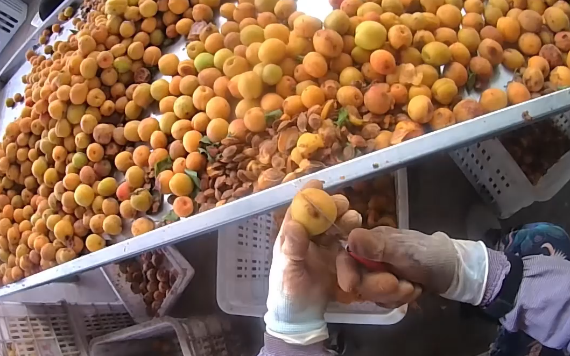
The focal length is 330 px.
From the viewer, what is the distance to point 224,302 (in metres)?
0.603

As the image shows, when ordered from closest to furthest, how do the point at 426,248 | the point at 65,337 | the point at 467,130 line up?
the point at 426,248 → the point at 467,130 → the point at 65,337

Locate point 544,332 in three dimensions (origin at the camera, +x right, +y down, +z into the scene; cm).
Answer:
(27.3, 15.6, 23.6)

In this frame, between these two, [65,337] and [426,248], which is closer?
[426,248]

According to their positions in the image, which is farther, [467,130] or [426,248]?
[467,130]

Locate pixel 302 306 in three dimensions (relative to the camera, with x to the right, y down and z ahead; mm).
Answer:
(17, 128, 310)

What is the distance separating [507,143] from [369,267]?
64.5cm

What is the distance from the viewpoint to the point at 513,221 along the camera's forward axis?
2.233ft

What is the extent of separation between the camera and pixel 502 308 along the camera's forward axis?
26.9 centimetres

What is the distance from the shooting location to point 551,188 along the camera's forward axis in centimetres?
46.2

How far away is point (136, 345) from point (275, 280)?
0.768 meters

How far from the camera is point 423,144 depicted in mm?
382

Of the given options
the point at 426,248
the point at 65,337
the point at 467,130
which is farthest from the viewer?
the point at 65,337

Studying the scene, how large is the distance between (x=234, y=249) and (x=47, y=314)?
599mm

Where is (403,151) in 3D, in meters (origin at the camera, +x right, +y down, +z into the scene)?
(0.146, -0.034, 0.387)

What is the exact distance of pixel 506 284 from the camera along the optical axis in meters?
0.263

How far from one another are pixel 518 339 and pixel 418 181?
1.632ft

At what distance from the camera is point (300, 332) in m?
0.311

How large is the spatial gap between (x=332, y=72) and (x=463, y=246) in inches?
12.47

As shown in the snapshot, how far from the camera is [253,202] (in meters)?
0.439

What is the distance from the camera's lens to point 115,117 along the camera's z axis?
2.110ft

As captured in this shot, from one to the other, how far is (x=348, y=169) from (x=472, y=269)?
0.625 feet
